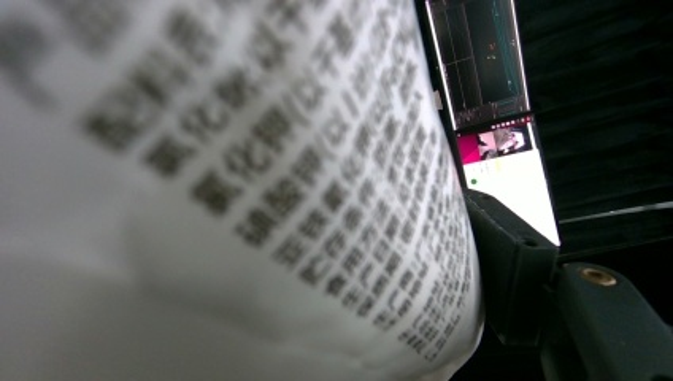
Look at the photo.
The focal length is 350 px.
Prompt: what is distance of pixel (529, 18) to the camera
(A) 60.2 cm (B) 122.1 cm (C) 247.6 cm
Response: C

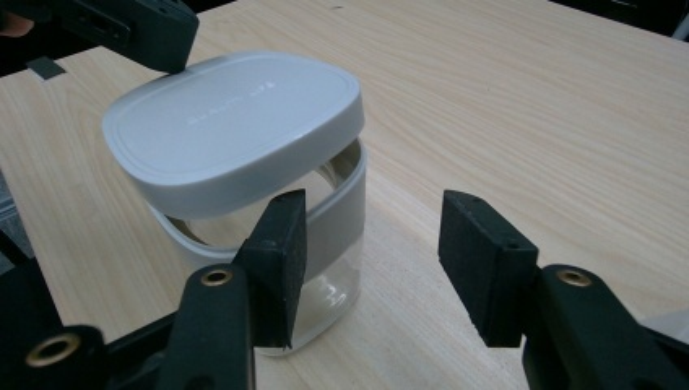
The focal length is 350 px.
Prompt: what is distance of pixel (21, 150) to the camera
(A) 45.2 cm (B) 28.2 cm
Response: B

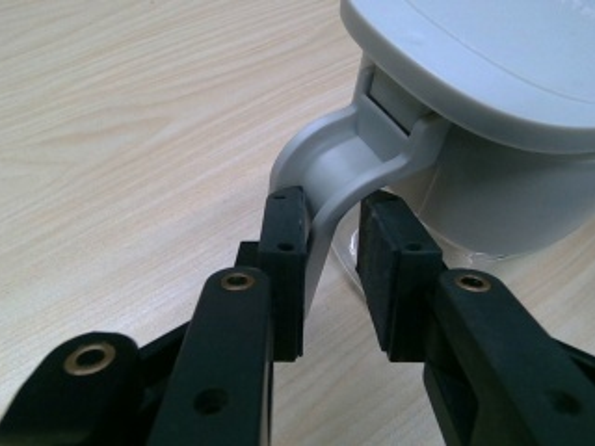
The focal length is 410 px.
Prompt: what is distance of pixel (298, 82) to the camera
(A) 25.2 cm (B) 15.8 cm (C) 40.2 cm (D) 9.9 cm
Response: A

